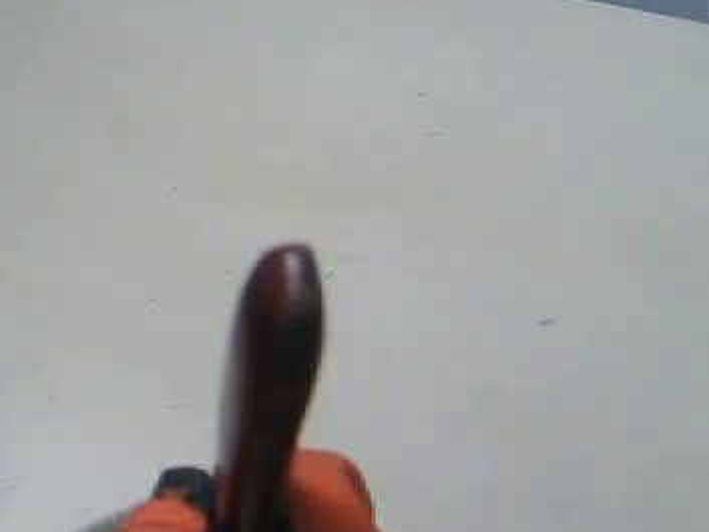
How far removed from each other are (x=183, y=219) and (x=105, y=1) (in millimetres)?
257

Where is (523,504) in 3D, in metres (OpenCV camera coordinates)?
(0.051, 0.073, 0.312)

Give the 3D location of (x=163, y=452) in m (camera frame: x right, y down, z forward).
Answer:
(-0.065, 0.064, 0.335)

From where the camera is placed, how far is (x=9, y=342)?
1.262ft

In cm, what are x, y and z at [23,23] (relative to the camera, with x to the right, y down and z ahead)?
(-21.2, -15.6, 61.8)

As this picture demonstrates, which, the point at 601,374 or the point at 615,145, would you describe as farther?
the point at 615,145

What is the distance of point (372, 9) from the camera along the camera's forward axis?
1.918ft

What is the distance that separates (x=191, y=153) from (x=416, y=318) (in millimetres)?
164

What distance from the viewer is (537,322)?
0.374m

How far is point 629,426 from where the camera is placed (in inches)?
13.11

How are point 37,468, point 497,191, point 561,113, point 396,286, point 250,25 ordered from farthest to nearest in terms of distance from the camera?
point 250,25
point 561,113
point 497,191
point 396,286
point 37,468

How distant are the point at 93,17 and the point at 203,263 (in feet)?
0.894

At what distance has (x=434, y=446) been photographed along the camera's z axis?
33.1 cm

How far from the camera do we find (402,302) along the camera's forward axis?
386 mm

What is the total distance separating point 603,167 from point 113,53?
0.956 ft

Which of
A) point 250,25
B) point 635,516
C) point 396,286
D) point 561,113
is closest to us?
point 635,516

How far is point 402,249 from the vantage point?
0.411 meters

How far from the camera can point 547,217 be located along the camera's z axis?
420 millimetres

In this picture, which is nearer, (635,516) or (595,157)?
(635,516)

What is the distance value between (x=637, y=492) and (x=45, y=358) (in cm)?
21.7

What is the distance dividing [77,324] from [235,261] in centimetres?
7.1

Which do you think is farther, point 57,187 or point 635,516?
point 57,187

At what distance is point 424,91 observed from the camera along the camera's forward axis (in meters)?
0.507
